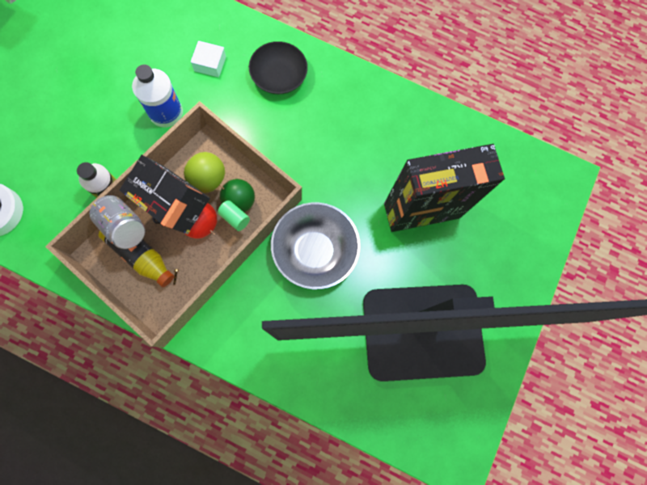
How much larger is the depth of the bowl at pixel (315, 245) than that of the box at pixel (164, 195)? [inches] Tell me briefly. Looks like 5.3 inches.
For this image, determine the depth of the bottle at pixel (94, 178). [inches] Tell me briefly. 33.1 inches from the camera.
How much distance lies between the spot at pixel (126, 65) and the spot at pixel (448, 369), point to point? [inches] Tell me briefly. Close to 35.1 inches.
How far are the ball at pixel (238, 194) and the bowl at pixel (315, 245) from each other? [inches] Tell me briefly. 7.0 inches or so.
